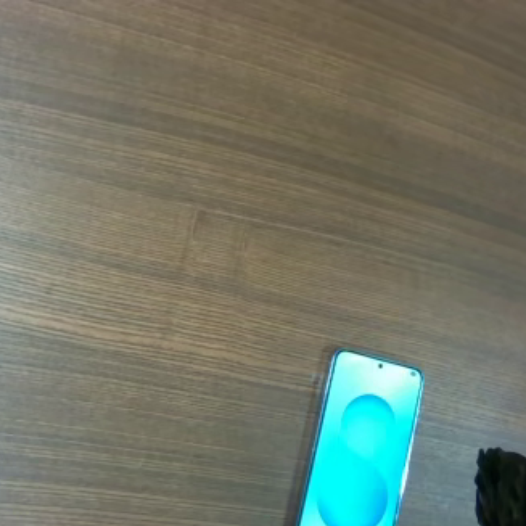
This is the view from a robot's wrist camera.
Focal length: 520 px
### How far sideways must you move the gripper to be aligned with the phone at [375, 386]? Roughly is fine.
Should be 9 cm right.

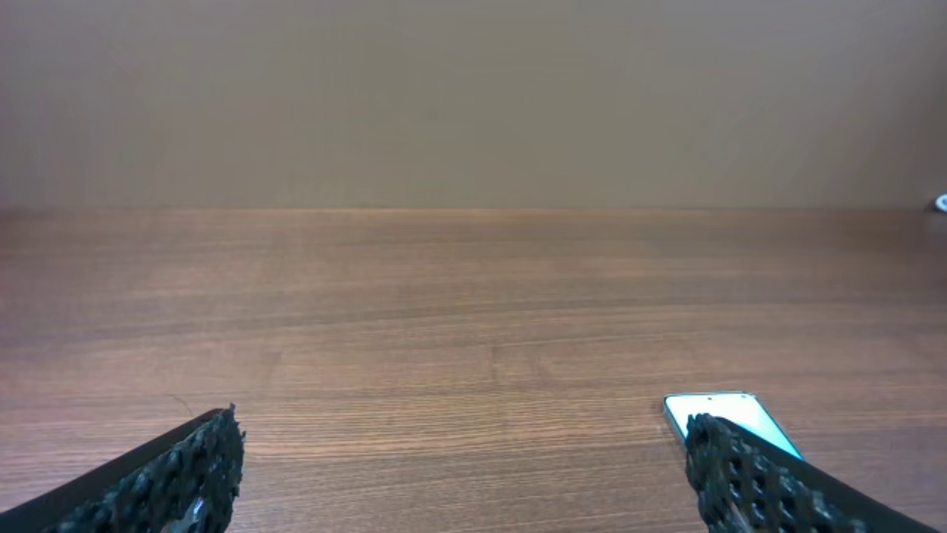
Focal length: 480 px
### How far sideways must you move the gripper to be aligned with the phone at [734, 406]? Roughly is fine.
Should be 18 cm right.

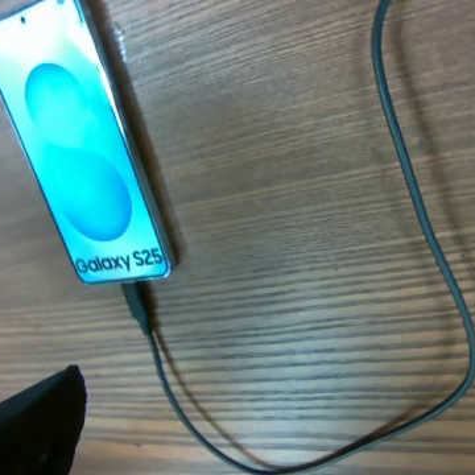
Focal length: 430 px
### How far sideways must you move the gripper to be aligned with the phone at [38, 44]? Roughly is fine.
Should be 12 cm left.

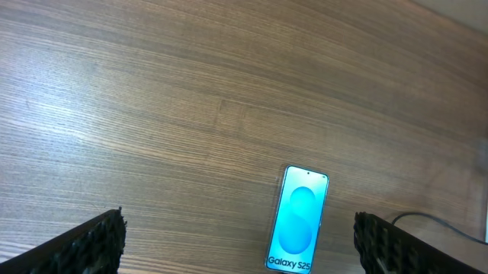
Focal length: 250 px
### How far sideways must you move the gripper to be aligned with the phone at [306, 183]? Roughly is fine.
Should be 9 cm right.

